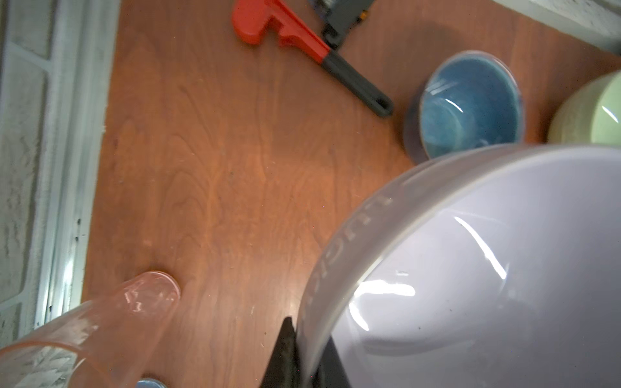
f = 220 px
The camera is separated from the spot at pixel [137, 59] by 24.6 centimetres.
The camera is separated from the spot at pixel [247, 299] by 28.9 centimetres.
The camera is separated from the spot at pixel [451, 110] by 30.8 centimetres.
